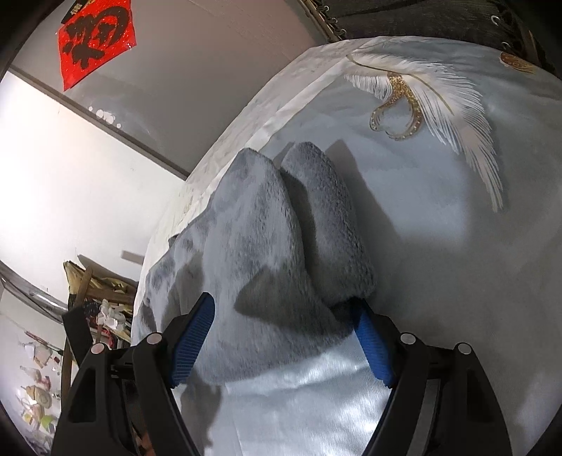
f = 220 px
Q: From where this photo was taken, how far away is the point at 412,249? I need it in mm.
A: About 107 mm.
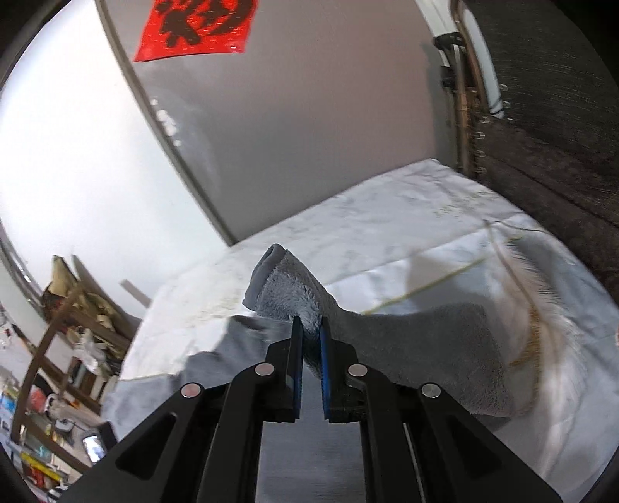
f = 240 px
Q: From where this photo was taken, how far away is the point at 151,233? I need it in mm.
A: About 647 mm.
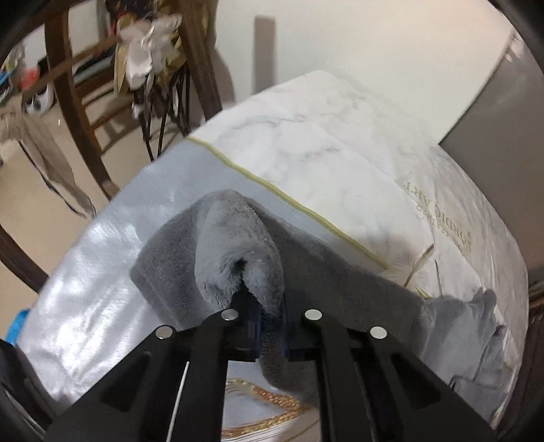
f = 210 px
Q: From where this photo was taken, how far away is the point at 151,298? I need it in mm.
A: About 132 mm.
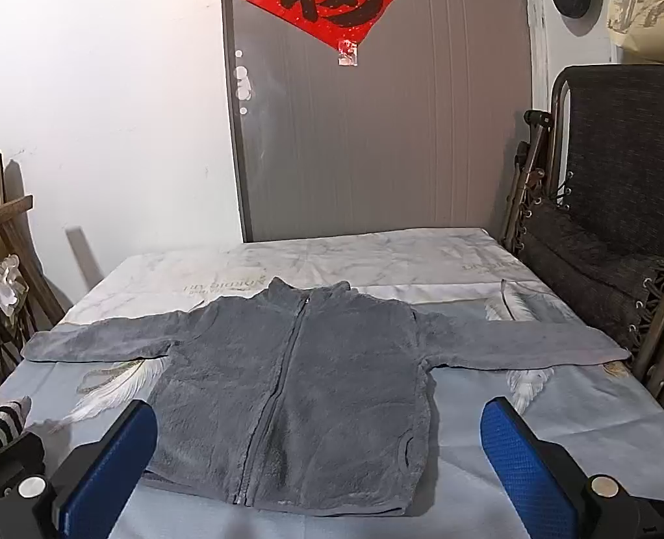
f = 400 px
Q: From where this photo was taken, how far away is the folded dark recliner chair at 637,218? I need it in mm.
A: About 558 mm.
